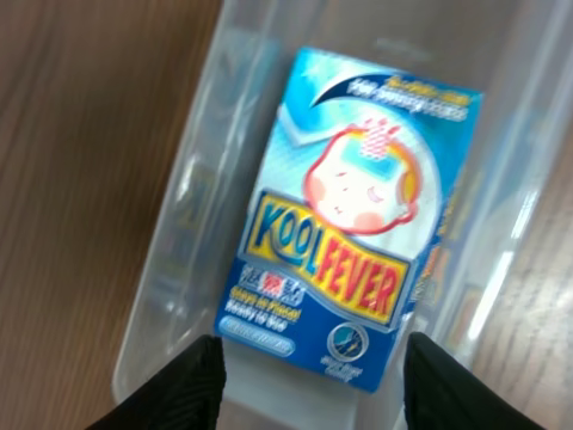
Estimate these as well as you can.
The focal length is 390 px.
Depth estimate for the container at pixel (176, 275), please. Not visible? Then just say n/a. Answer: 10.7 inches
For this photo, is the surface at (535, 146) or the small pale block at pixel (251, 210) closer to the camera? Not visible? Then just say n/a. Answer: n/a
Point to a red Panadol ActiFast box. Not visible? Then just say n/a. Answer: n/a
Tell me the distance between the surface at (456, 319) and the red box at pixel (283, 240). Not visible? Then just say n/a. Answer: n/a
